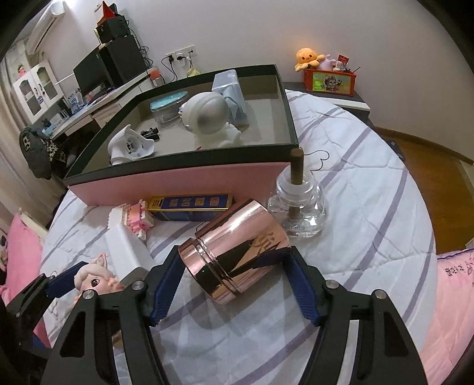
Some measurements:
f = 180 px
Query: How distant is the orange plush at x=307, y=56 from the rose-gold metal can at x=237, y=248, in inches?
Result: Looks like 47.1in.
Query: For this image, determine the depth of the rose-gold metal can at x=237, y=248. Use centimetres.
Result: Somewhere near 8.8cm.
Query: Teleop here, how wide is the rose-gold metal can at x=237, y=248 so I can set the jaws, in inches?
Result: Best guess: 2.0in.
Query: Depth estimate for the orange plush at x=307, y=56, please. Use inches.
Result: Somewhere near 29.8in.
